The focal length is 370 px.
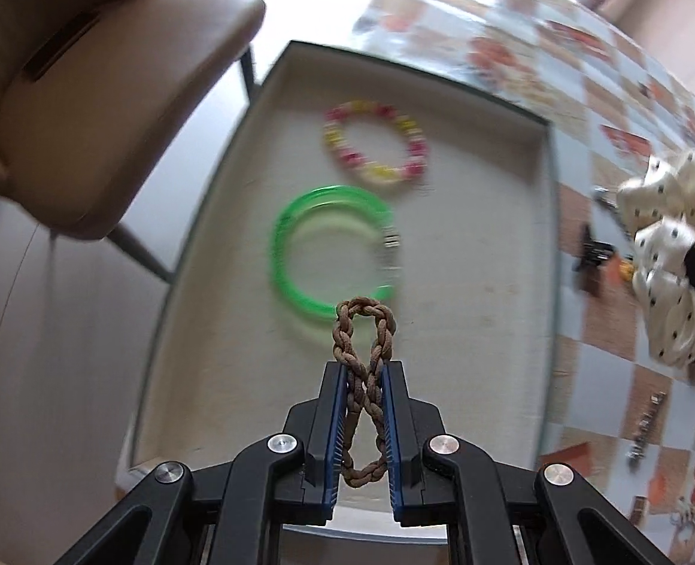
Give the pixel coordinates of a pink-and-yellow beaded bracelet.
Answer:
[376,146]

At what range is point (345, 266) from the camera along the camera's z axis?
216 mm

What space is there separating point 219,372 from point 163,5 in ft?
2.014

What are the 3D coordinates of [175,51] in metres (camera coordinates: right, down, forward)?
(-0.249, -0.325, 0.408)

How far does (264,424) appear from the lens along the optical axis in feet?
0.615

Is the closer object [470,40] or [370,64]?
[370,64]

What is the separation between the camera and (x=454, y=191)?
240mm

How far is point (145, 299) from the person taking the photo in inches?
29.57

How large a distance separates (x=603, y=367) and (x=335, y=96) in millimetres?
288

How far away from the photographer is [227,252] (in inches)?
8.29

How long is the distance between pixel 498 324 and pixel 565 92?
274 millimetres

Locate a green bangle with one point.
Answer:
[328,252]

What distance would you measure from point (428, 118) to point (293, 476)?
0.256 metres

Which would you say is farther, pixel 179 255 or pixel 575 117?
pixel 575 117

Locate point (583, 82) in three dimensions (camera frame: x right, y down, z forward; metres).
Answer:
(0.267, -0.229, 0.313)

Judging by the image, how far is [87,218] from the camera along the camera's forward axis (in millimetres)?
348

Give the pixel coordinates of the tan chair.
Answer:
(62, 67)

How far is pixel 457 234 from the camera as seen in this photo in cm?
23.2

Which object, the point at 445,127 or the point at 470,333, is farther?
the point at 445,127

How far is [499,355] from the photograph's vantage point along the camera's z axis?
21.4 cm
